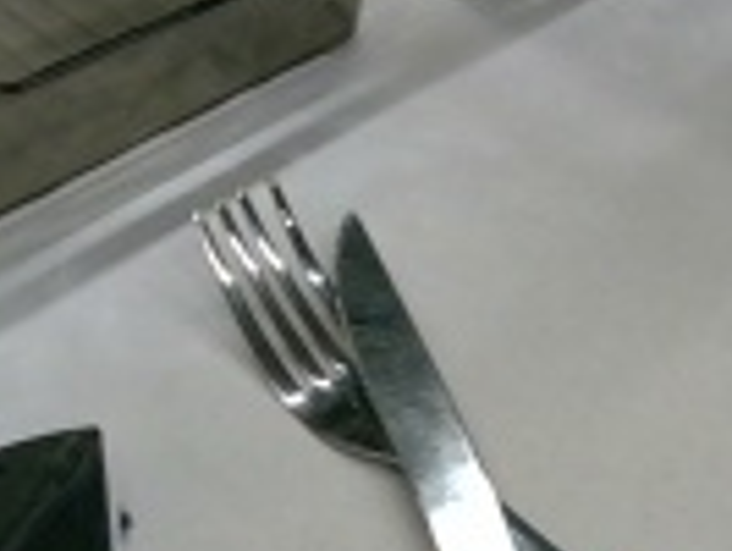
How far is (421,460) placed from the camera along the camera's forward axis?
0.219 m

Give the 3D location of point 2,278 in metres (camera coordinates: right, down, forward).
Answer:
(-0.073, 0.001, 0.249)

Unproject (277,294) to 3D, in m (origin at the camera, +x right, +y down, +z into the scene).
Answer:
(-0.018, 0.005, 0.249)

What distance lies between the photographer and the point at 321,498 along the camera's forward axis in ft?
0.717

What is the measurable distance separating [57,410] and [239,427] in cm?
3.4

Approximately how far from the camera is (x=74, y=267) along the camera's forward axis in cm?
25.3

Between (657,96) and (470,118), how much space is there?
0.183ft

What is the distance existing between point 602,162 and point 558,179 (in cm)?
1.5

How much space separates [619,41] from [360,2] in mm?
77

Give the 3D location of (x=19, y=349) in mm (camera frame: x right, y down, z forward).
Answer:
(-67, 15, 236)

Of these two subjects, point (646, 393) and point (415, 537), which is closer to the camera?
point (415, 537)

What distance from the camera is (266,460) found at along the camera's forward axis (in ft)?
0.733

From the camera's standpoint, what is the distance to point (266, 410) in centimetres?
23.2

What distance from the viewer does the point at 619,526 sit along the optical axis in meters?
0.221

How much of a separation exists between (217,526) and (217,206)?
8.4 cm

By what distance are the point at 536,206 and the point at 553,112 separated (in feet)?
0.127

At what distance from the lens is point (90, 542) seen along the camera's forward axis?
9.0 cm

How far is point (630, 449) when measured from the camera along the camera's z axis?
23.5cm

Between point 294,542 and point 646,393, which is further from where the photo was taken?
point 646,393

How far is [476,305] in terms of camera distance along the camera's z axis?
0.259m
